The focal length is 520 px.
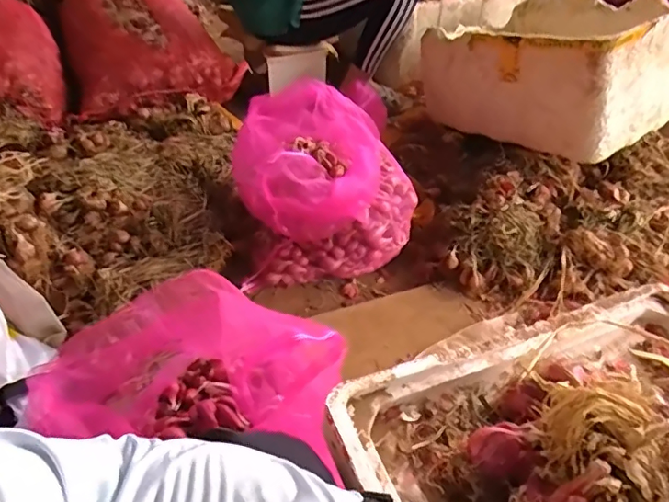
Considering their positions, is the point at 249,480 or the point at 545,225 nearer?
the point at 249,480

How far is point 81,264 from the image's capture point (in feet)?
3.175

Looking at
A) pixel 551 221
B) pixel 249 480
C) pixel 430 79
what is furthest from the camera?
pixel 430 79

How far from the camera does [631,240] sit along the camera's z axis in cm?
113.5

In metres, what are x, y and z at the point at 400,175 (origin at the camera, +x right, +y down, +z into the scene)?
(0.138, -0.159, 1.098)

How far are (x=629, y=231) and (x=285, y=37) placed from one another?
1000mm

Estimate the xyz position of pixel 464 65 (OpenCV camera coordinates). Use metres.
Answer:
(0.343, -0.488, 1.376)

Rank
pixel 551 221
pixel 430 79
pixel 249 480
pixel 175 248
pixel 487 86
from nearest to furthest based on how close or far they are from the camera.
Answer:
pixel 249 480 < pixel 175 248 < pixel 551 221 < pixel 487 86 < pixel 430 79

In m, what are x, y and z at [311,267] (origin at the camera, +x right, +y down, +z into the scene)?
(-0.047, 0.034, 1.096)

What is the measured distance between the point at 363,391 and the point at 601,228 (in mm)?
901

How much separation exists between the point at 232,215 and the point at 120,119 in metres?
0.402

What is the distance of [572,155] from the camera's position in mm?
1256

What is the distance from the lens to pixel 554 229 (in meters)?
1.155

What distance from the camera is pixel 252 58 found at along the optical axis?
1.660 m

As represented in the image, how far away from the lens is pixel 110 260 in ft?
3.330

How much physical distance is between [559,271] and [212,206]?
761 millimetres

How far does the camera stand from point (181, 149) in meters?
1.240

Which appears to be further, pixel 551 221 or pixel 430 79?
pixel 430 79

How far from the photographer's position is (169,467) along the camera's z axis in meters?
0.293

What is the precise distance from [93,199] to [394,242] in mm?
605

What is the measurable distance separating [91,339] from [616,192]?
1143 millimetres

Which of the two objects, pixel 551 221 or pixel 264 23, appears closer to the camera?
pixel 551 221

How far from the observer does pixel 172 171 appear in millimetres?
1175
